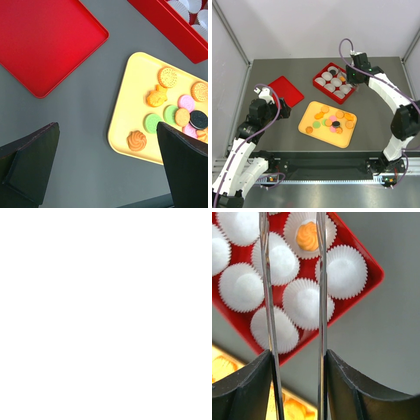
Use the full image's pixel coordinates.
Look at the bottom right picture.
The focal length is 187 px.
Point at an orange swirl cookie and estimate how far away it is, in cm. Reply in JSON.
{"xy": [308, 235], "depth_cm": 26.6}
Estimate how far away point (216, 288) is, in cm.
29.2
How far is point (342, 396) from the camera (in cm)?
8.8
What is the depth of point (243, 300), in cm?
28.2
